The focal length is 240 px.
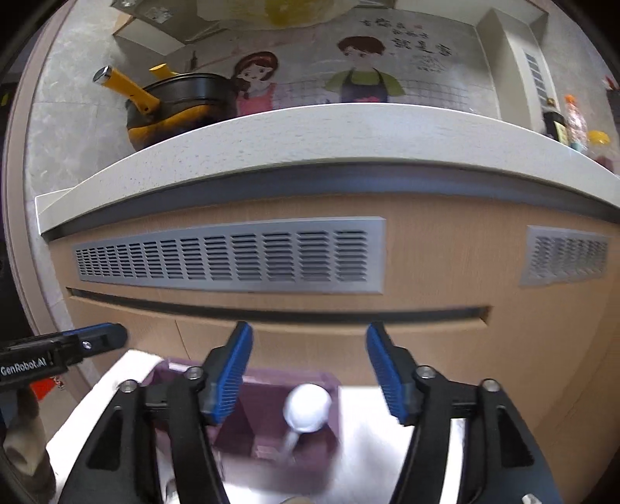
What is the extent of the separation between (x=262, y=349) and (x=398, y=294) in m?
0.19

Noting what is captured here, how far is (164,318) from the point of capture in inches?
12.56

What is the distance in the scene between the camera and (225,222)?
0.818 feet

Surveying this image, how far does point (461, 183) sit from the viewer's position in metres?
0.20

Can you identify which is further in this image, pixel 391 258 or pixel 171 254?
pixel 171 254

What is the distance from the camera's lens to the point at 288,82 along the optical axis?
65.4 centimetres

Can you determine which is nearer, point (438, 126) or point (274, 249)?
point (438, 126)

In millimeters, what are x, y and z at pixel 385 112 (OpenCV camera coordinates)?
(66, -129, 167)

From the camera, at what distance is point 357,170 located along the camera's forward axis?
8.35 inches

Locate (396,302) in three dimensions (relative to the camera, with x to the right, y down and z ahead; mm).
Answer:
(96, 44, 248)

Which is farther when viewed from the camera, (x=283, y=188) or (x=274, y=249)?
(x=274, y=249)

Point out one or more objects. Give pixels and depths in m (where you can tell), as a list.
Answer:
- purple utensil holder [267,392]: 0.184 m
- white plastic spoon [308,407]

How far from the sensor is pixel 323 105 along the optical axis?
0.17 metres

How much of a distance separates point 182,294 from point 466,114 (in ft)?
1.28

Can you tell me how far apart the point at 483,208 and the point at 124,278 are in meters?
0.51

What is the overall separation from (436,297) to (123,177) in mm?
410

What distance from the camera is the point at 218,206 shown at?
245mm

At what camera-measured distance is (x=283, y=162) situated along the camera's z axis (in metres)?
0.20
